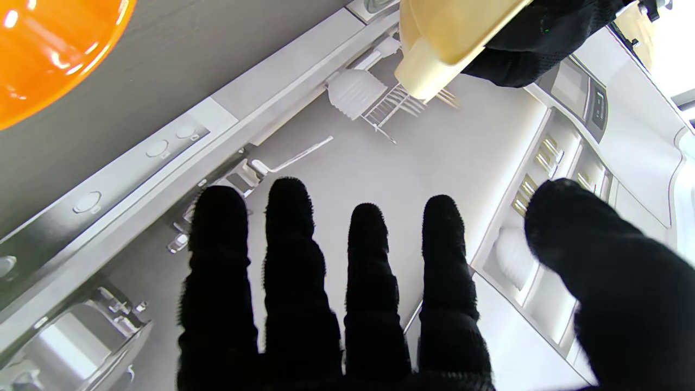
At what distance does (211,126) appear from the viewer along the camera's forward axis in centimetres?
43.5

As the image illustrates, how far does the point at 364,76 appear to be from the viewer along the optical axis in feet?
1.764

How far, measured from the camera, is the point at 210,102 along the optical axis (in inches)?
17.62

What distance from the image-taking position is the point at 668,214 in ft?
2.317

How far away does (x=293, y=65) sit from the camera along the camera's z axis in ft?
1.662

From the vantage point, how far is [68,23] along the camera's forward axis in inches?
6.03

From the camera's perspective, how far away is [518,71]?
248 mm

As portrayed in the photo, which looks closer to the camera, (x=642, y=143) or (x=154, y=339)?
(x=154, y=339)

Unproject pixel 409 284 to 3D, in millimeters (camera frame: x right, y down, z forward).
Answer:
(81, 135, 436)

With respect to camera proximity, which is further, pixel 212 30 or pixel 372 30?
pixel 372 30

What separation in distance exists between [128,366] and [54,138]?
24.5cm

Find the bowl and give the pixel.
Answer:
(49, 49)

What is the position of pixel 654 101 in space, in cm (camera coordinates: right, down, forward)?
(89.2, -27.2, 86.5)

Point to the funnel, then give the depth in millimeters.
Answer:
[444, 37], 155 millimeters

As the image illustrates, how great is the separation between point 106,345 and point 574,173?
83.6cm

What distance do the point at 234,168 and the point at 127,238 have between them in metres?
0.154

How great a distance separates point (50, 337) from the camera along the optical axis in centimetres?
31.0

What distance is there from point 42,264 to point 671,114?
4.725ft

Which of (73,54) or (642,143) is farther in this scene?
(642,143)
